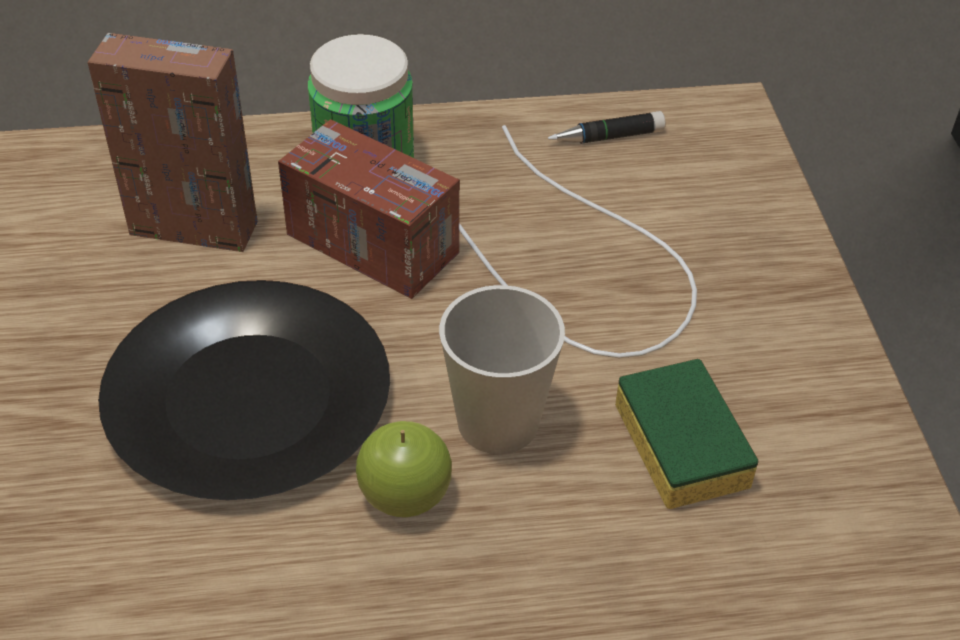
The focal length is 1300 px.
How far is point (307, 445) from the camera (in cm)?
86.3
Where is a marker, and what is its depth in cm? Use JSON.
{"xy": [613, 128], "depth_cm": 109.1}
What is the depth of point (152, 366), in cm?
90.6
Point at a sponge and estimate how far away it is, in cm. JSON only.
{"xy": [685, 433], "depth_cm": 84.8}
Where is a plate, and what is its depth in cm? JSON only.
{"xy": [244, 390], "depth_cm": 90.0}
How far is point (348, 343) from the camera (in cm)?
92.1
